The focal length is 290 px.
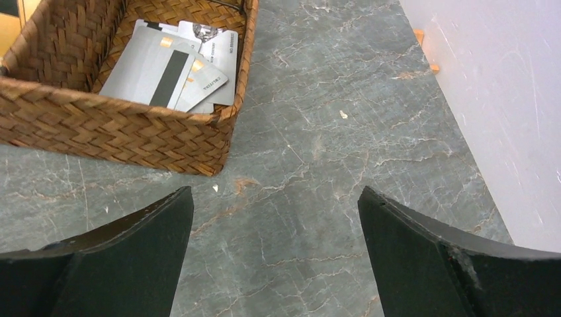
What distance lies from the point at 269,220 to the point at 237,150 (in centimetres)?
6.1

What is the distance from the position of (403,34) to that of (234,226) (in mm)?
325

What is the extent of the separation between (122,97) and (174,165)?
69 millimetres

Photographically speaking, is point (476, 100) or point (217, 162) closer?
point (217, 162)

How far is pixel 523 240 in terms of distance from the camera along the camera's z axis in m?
0.30

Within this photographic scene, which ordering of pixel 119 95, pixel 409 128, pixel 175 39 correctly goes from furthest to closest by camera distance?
pixel 409 128
pixel 175 39
pixel 119 95

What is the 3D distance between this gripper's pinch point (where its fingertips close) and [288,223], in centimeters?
7.7

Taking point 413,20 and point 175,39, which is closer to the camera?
point 175,39

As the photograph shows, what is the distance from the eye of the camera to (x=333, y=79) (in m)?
0.30

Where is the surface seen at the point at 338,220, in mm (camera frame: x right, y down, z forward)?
(48, 50, 232)

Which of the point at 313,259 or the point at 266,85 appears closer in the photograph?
the point at 313,259

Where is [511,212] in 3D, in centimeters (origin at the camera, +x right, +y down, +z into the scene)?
(25.3, 5.9, 30.9)

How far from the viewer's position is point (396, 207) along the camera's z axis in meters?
0.11

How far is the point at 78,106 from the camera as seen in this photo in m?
0.14

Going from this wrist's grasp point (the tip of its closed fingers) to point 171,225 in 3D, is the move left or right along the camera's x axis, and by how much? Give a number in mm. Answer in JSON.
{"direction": "left", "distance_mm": 42}

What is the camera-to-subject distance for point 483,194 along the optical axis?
292 millimetres

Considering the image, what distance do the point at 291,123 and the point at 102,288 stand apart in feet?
0.67

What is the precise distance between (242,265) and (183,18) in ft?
0.75

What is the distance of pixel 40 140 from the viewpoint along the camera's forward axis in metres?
0.17

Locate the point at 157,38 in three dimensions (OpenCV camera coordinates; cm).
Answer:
(-10.4, -10.4, 24.4)

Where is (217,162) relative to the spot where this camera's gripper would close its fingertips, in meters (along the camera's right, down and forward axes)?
(-0.042, -0.015, 0.052)

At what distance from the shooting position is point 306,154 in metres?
0.25

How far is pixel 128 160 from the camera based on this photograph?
194mm

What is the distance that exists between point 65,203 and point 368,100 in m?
0.27

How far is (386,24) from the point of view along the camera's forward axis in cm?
36.3

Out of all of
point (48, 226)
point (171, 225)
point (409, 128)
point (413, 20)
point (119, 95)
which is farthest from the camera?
point (413, 20)

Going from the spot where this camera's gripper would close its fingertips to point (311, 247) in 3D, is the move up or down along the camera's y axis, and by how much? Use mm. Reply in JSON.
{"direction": "down", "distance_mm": 50}
